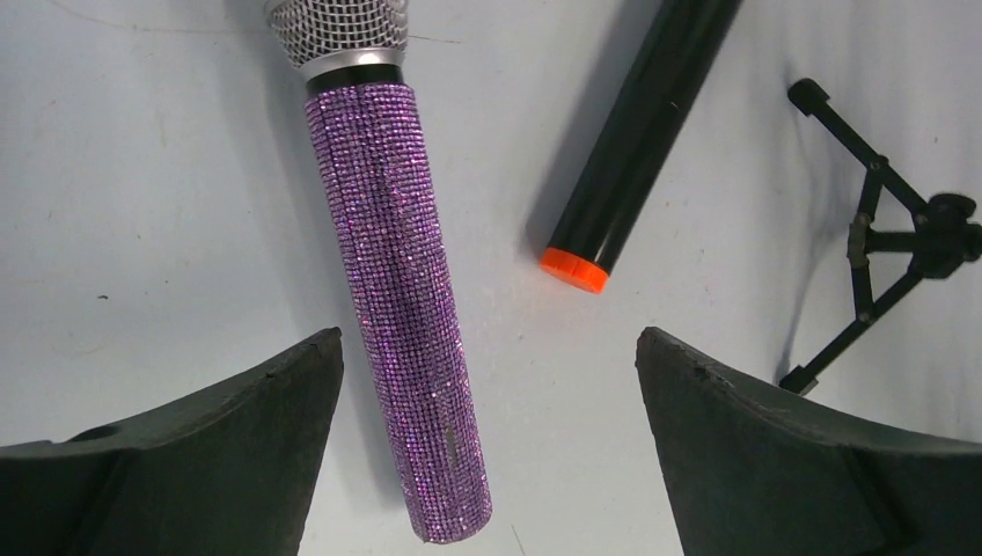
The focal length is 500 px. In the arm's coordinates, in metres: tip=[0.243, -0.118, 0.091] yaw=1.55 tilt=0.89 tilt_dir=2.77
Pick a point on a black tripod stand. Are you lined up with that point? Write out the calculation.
Black tripod stand: at (943, 242)
Going straight down, the gripper lands at: (444, 323)
Error right in the image ≈ 0.286 m
Error up in the image ≈ 0.031 m
Image right, in the arm's axes = (cos(yaw), sin(yaw)) = (cos(1.55), sin(1.55)) = (0.021, 1.000)
Image up, in the arm's axes = (-sin(yaw), cos(yaw)) = (-1.000, 0.021)
Move = error right · image right + error up · image up = 0.286 · (0.021, 1.000) + 0.031 · (-1.000, 0.021) = (-0.025, 0.287) m
Goal = tip + move = (0.243, -0.118) + (-0.025, 0.287) = (0.218, 0.169) m
Distance to move = √((-0.025)² + 0.287²) = 0.288 m
Lined up (within 0.02 m)? 0.288 ≥ 0.02, so no
